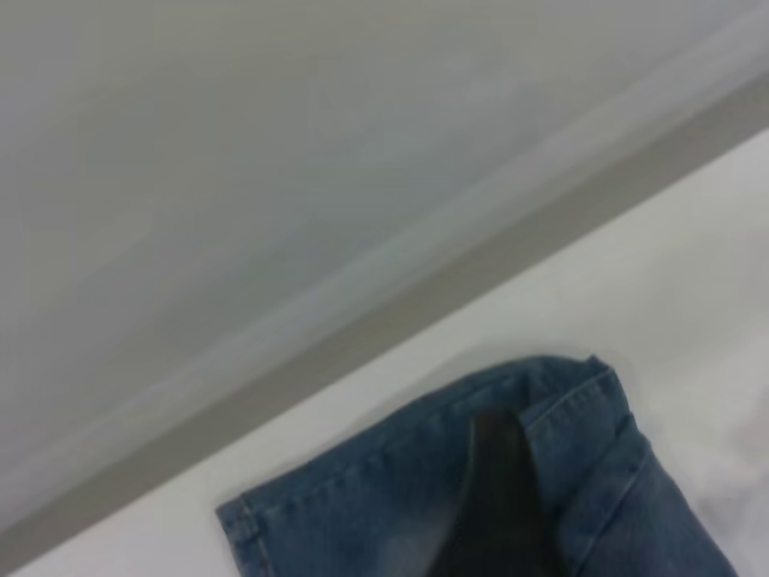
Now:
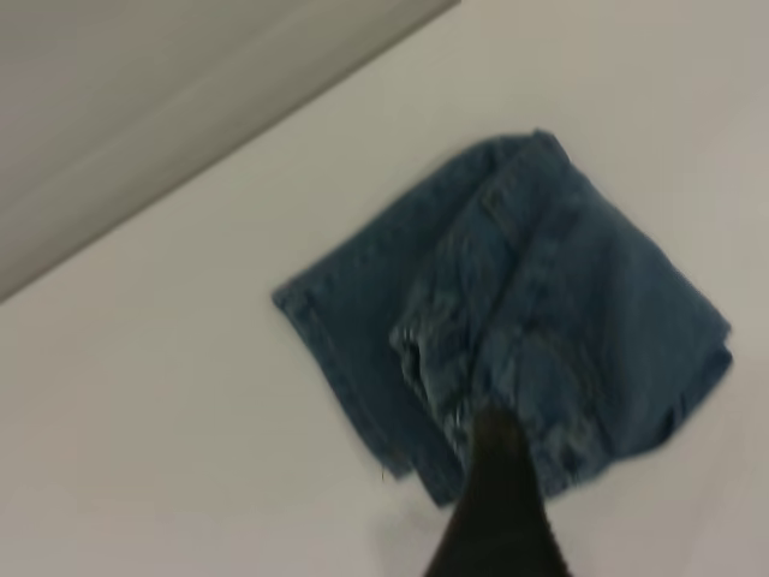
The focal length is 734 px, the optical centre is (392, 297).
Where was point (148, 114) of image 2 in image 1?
[349, 263]
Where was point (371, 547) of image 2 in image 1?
out of view
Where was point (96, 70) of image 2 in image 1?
[307, 226]
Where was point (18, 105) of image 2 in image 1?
[208, 270]
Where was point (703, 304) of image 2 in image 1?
out of view
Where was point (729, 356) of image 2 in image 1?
out of view
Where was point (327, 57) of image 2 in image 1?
[559, 184]
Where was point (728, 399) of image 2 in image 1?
out of view
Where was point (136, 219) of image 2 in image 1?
[317, 386]
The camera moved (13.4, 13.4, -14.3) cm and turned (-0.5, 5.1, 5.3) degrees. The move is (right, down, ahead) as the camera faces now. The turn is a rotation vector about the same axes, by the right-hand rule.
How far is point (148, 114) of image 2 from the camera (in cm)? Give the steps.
Same point in image 1: (349, 263)
Lens distortion: small
Corrected for the turn = (349, 263) rotated by (0.5, -5.1, -5.3) degrees = (280, 263)
Shift in y = 263 - 114 = 149 px
Pixels from centre = 263 - 297 = -34 px
Depth = (focal length × move down - pixels from centre × move ahead) / shift = (734 × 13.4 - (-34) × (-14.3)) / 149 = (9835.6 - 486.2) / 149 = 9349.4 / 149 = 62.7 cm
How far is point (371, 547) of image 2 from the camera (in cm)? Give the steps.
Same point in image 1: out of view, so can't triangulate
Depth by eye ≈ 55.7 cm
